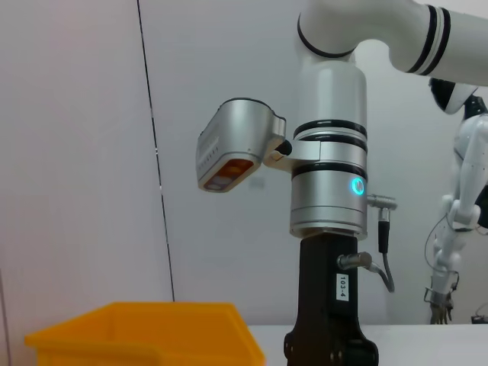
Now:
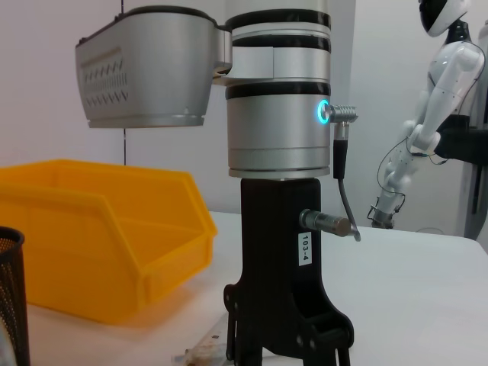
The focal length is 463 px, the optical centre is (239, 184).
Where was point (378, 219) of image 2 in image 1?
[436, 301]
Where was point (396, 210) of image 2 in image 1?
[453, 288]
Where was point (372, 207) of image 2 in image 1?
[427, 289]
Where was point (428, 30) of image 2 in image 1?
[444, 109]
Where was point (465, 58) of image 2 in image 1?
[486, 131]
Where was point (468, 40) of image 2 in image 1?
[485, 113]
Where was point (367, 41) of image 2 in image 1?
[388, 125]
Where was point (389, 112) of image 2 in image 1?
[424, 188]
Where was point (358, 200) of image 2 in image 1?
[412, 281]
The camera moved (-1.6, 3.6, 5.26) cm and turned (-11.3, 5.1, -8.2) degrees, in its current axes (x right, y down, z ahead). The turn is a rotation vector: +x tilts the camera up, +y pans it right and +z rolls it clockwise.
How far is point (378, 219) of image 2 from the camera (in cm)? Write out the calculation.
Match in image 1: (436, 301)
Lens distortion: small
Without the rotation = (436, 301) rotated by (11.3, -5.1, 8.2) degrees = (372, 228)
Parallax in y = 228 - 219 = 9 px, too small to triangulate
Depth by eye ≈ 193.6 cm
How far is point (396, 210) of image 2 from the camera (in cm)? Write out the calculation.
Match in image 1: (453, 288)
Lens distortion: small
Without the rotation = (453, 288) rotated by (11.3, -5.1, 8.2) degrees = (390, 218)
Parallax in y = 218 - 210 = 8 px, too small to triangulate
Depth by eye ≈ 192.2 cm
